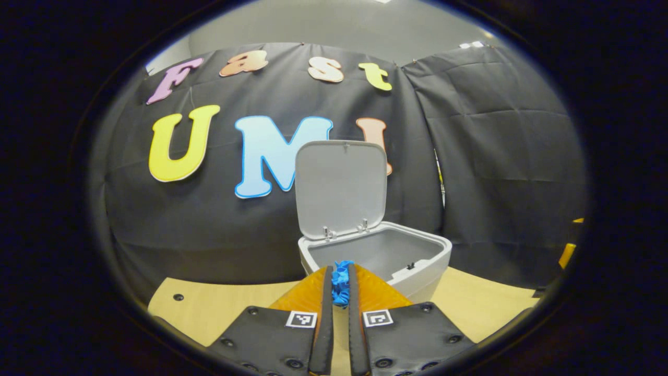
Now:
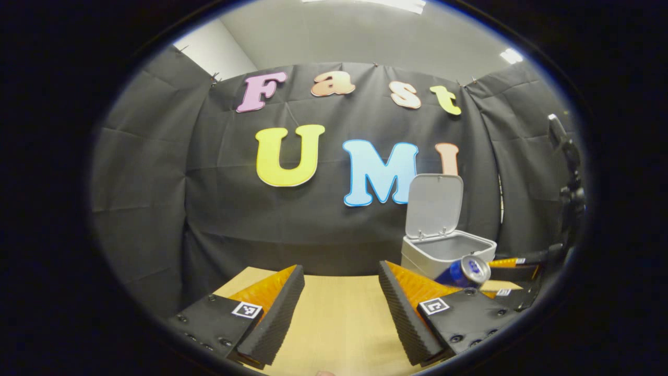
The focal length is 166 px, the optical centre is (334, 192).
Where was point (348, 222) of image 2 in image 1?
[246, 218]
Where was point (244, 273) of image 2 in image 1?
[163, 286]
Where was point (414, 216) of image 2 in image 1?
[308, 206]
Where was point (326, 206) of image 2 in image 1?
[220, 201]
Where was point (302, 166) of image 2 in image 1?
[190, 154]
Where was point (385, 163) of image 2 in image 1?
[288, 141]
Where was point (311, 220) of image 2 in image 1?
[204, 220]
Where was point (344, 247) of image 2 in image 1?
[248, 251]
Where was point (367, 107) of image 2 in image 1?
[276, 82]
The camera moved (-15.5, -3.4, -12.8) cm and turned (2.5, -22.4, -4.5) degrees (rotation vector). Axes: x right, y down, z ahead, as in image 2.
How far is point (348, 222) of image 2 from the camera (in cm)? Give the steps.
Match in image 1: (246, 218)
Lens distortion: too large to triangulate
Depth by eye ≈ 70.2 cm
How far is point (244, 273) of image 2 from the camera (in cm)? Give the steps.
Match in image 1: (163, 286)
Lens distortion: too large to triangulate
Depth by eye ≈ 63.4 cm
